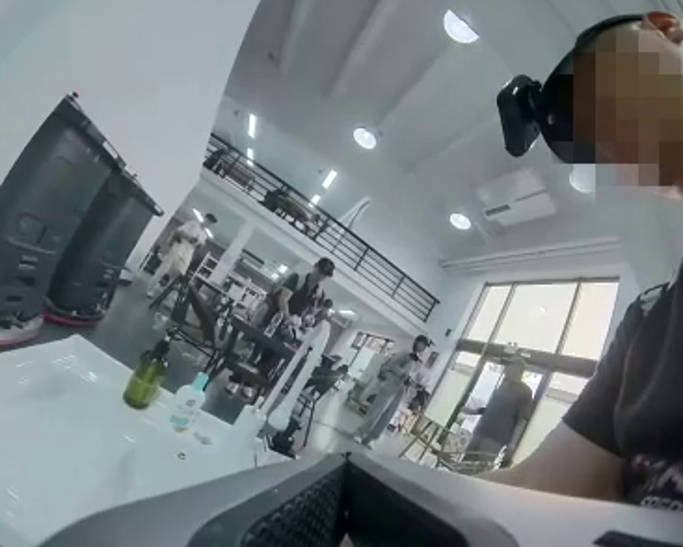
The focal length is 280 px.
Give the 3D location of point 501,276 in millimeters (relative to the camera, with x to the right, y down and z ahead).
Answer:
(3356, -5, 5474)

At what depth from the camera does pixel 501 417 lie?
2.184 meters

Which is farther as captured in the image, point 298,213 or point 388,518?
point 298,213

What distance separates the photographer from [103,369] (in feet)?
1.546

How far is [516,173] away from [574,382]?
3291 mm

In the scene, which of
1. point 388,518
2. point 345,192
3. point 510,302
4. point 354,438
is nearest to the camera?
point 388,518

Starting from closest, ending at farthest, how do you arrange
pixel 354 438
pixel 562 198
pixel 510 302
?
pixel 354 438 → pixel 562 198 → pixel 510 302

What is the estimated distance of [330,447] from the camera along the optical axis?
2.440m

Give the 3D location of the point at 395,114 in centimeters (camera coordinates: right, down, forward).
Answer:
(91.9, -277.2, 459.4)

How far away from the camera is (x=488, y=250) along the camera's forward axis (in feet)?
18.093

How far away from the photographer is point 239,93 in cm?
508.9

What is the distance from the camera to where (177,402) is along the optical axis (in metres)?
0.476

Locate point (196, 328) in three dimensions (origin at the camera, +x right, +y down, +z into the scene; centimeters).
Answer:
(-103.1, 37.1, 183.4)

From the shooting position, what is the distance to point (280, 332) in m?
2.092

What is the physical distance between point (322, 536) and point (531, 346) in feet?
17.335

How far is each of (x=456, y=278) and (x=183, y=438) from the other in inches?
264.76

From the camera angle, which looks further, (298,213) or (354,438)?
(298,213)

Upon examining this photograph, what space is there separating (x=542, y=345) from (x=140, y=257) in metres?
6.149

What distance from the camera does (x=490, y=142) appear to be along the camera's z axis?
397.5 centimetres

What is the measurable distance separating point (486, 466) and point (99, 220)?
3.332 m

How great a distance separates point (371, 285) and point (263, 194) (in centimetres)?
292.8

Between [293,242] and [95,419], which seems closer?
[95,419]

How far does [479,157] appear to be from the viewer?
4.287 metres
